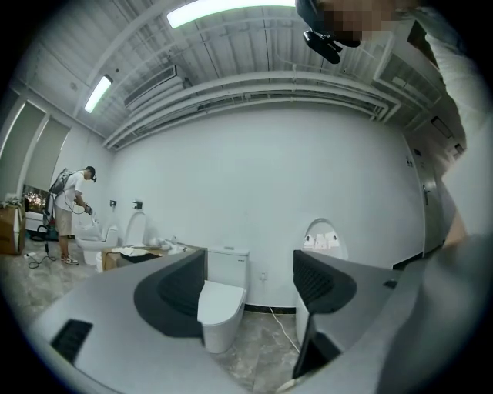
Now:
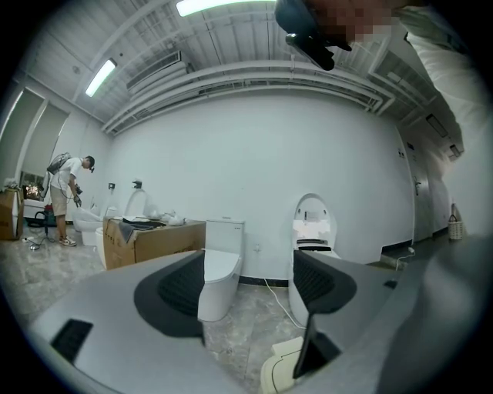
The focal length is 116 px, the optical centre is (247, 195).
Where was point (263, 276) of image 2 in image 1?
[269, 305]
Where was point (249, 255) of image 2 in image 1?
[255, 284]
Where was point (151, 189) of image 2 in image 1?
[151, 211]
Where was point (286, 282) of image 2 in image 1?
[294, 309]
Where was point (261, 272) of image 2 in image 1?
[267, 302]
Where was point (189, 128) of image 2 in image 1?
[189, 146]
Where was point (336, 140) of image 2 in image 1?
[344, 155]
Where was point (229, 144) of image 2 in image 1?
[231, 164]
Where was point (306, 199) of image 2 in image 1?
[315, 225]
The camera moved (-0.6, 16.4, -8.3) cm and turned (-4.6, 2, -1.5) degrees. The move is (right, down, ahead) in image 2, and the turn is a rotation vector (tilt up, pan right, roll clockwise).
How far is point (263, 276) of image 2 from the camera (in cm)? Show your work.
In image 1: (269, 305)
Lens distortion: too large to triangulate
Depth by eye ≈ 106.4 cm
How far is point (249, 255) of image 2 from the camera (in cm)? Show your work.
In image 1: (255, 284)
Lens distortion: too large to triangulate
Depth by eye ≈ 111.3 cm
